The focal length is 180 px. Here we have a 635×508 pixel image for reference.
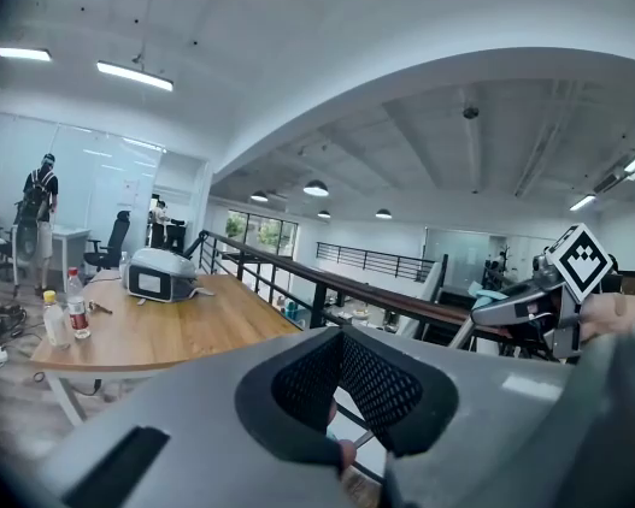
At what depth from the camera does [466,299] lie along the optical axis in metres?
4.399

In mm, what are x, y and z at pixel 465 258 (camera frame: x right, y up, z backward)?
(4870, -248, -4902)

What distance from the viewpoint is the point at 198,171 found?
3608mm

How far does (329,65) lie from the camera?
1053 millimetres

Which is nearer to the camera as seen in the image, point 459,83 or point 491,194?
point 459,83

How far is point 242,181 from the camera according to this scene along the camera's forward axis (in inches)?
230.27

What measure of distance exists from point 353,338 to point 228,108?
14.855 feet

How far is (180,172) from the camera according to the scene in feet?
11.247

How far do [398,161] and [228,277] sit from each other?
459.3 centimetres

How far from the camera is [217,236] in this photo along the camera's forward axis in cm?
271.1

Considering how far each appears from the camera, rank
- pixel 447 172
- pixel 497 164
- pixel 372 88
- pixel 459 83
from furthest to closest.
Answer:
pixel 447 172 > pixel 497 164 > pixel 372 88 > pixel 459 83

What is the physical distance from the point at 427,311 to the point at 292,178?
21.636 ft

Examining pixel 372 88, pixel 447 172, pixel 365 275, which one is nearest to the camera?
pixel 372 88

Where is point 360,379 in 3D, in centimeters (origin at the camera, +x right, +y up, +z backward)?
(2.2, -7.2, -9.2)

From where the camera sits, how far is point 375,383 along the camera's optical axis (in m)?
0.082

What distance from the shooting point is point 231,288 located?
1.220 m

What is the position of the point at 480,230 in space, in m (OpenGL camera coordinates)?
(4.895, 0.613, -4.220)

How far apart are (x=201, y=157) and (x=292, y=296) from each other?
343.7cm

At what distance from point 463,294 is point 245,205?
780.3cm

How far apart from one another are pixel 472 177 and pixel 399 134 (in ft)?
8.743

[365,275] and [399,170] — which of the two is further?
[365,275]

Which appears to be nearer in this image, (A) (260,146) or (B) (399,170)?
(A) (260,146)

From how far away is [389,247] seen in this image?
243.52 inches
